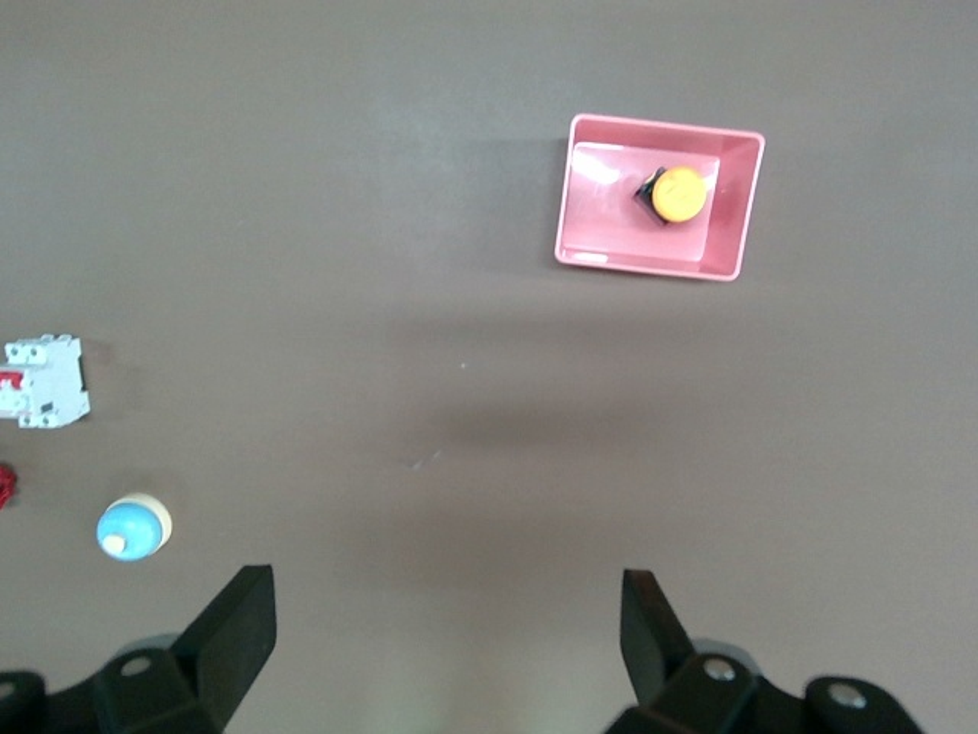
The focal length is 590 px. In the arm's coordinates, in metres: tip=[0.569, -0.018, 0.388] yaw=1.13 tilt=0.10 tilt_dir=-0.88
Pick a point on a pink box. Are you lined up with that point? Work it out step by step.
Pink box: pixel (605, 230)
Where the gripper would land: (495, 346)
Offset right in the image ~ 0.098 m
Offset up in the image ~ 0.104 m
Image right, in the arm's axes = (cos(yaw), sin(yaw)) = (cos(1.13), sin(1.13)) = (0.427, 0.904)
Image up, in the arm's axes = (-sin(yaw), cos(yaw)) = (-0.904, 0.427)
Move = offset right * image right + offset up * image up = 0.098 * (0.427, 0.904) + 0.104 * (-0.904, 0.427) = (-0.052, 0.133) m
New position = tip + move = (0.569, -0.018) + (-0.052, 0.133) = (0.517, 0.115) m
Length of the move = sqrt((-0.052)**2 + 0.133**2) = 0.143 m
Lined up (within 0.02 m)? 0.143 >= 0.02, so no
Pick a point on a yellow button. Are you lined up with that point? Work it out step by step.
Yellow button: pixel (680, 187)
Where the gripper would land: (495, 346)
Offset right in the image ~ 0.139 m
Offset up in the image ~ 0.132 m
Image right, in the arm's axes = (cos(yaw), sin(yaw)) = (cos(1.13), sin(1.13)) = (0.427, 0.904)
Image up, in the arm's axes = (-sin(yaw), cos(yaw)) = (-0.904, 0.427)
Move = offset right * image right + offset up * image up = 0.139 * (0.427, 0.904) + 0.132 * (-0.904, 0.427) = (-0.060, 0.182) m
New position = tip + move = (0.569, -0.018) + (-0.060, 0.182) = (0.509, 0.164) m
Length of the move = sqrt((-0.060)**2 + 0.182**2) = 0.192 m
Lined up (within 0.02 m)? 0.192 >= 0.02, so no
